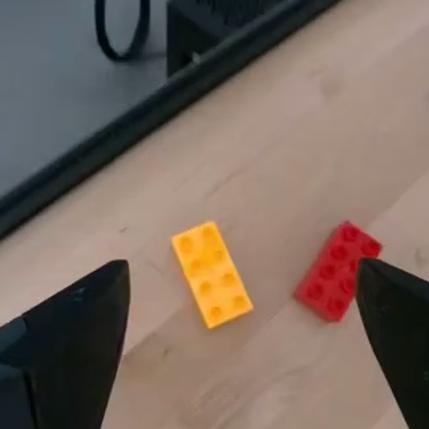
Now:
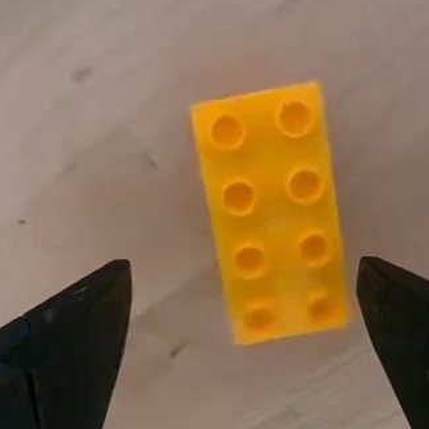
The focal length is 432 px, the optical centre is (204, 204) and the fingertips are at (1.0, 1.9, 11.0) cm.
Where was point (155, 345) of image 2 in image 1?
[154, 351]
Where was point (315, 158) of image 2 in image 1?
[219, 245]
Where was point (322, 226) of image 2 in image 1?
[230, 270]
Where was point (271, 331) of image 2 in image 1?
[221, 316]
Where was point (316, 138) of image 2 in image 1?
[217, 239]
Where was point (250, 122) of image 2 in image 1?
[193, 237]
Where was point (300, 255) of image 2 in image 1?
[224, 282]
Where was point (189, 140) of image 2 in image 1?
[170, 250]
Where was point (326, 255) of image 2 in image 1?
[234, 281]
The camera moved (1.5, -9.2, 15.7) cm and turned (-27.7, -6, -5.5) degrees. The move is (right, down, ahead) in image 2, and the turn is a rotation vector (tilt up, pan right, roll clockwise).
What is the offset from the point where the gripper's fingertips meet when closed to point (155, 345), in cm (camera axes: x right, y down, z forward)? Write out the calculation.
Match in image 1: (154, 351)
Lens distortion: small
Corrected for the turn = (154, 351) rotated by (27.7, 6, 5.5) degrees = (198, 133)
Shift in y = 133 - 345 = -212 px
Pixels from centre = 133 - 204 = -71 px
Depth = (focal length * move down - pixels from centre * move ahead) / shift = (432 * (-9.2) - (-71) * 15.7) / (-212) = (-3974.4 - (-1114.7)) / (-212) = -2859.7 / (-212) = 13.5 cm
Right of the camera = (x - centre x) * depth / focal length = (155 - 204) * 13.5 / 432 = -1.5 cm
Down from the camera = (y - centre y) * depth / focal length = (345 - 204) * 13.5 / 432 = 4.4 cm
From the fingertips = (right, down, depth) - fingertips = (-1.5, 4.4, 13.5) - (1.0, 1.9, 11.0) = (-2.5, 2.5, 2.5) cm
Between the fingers? no
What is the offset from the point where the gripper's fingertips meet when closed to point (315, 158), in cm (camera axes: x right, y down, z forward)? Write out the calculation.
Match in image 1: (219, 245)
Lens distortion: small
Corrected for the turn = (219, 245) rotated by (27.7, 6, 5.5) degrees = (275, 30)
Shift in y = 30 - 158 = -128 px
Pixels from centre = 30 - 204 = -174 px
Depth = (focal length * move down - pixels from centre * move ahead) / shift = (432 * (-9.2) - (-174) * 15.7) / (-128) = (-3974.4 - (-2731.8)) / (-128) = -1242.6 / (-128) = 9.7 cm
Right of the camera = (x - centre x) * depth / focal length = (315 - 204) * 9.7 / 432 = 2.5 cm
Down from the camera = (y - centre y) * depth / focal length = (158 - 204) * 9.7 / 432 = -1.0 cm
From the fingertips = (right, down, depth) - fingertips = (2.5, -1.0, 9.7) - (1.0, 1.9, 11.0) = (1.5, -2.9, -1.3) cm
Between the fingers? no
